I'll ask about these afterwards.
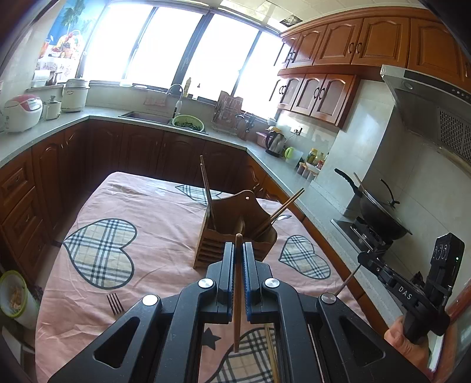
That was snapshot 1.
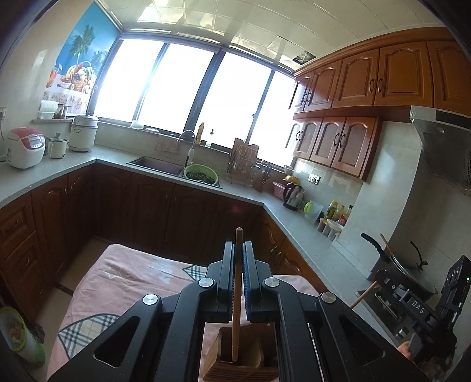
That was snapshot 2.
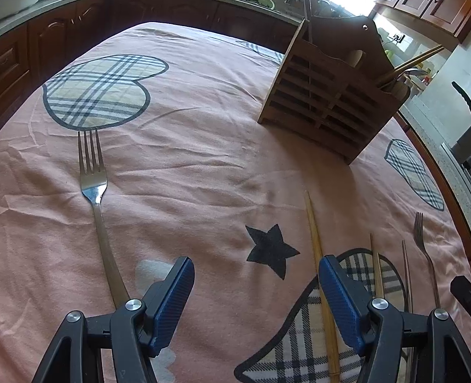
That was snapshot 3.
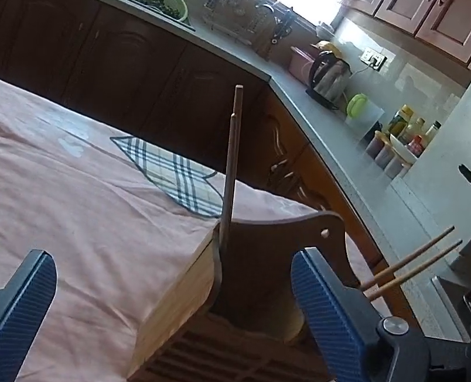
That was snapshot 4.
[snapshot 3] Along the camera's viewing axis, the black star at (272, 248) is 0.194m out.
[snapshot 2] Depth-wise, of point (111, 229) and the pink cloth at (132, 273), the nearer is the pink cloth at (132, 273).
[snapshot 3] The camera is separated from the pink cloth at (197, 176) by 0.216m.
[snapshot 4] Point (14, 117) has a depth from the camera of 0.429m.
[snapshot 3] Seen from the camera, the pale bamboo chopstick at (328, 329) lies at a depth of 0.161m.
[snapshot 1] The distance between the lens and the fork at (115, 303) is 0.265m.
